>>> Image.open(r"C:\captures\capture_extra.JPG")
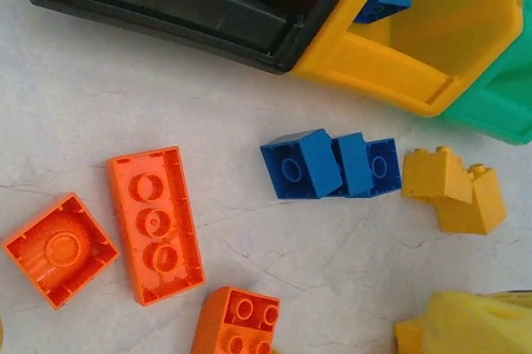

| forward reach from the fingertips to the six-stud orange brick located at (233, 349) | 2.5 inches |
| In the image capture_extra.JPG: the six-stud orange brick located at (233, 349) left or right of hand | right |
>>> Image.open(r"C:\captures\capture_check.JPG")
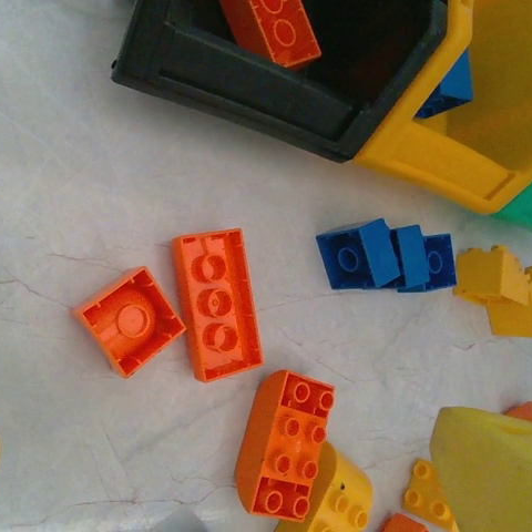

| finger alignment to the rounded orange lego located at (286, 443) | 1.3 inches to the right, 3.4 inches down |
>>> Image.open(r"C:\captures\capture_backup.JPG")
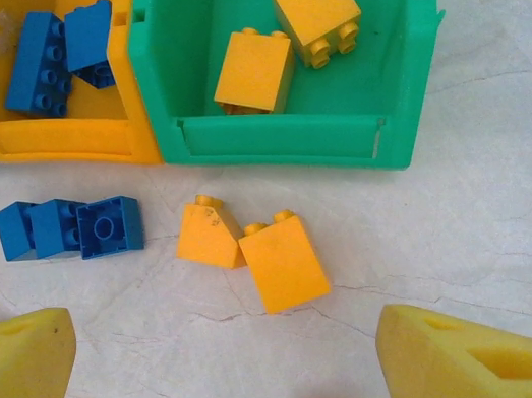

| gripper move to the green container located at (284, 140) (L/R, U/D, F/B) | 1.1 inches to the right, 0.2 inches up, 4.2 inches forward |
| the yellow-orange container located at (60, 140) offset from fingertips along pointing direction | 5.5 inches |
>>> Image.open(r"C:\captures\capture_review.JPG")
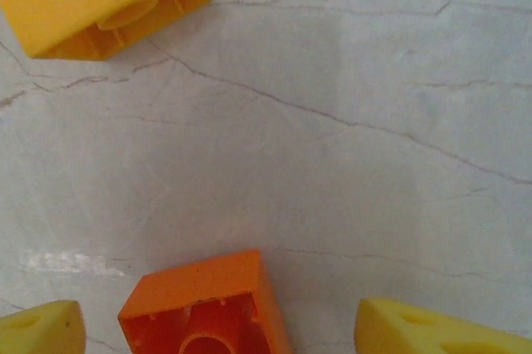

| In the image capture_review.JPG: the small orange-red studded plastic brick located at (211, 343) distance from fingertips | 0.3 inches |
